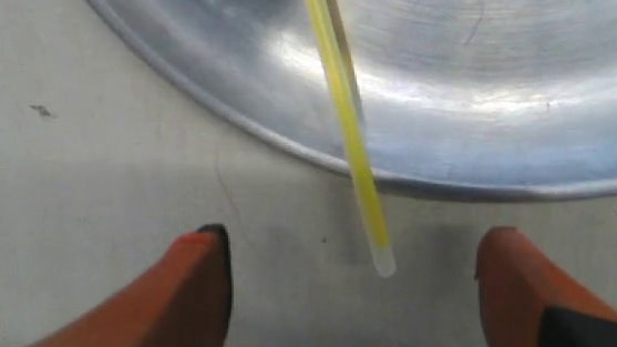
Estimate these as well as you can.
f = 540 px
Lining up with the round silver plate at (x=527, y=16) — what's the left/right and up/down move for the gripper in centimetres?
4.0 cm to the right, 4.9 cm up
Along the approach direction, how far is the round silver plate past the fingertips in centimetres?
3.0 cm
